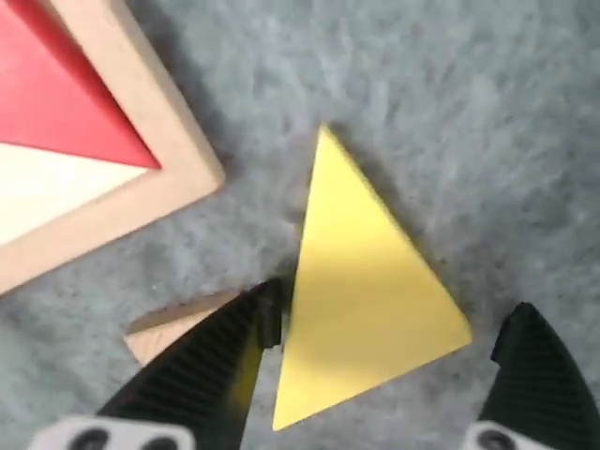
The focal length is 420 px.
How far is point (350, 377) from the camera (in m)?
0.119
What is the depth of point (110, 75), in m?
0.084
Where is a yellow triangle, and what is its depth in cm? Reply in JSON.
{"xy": [373, 314], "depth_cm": 10.9}
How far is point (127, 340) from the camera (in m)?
0.119
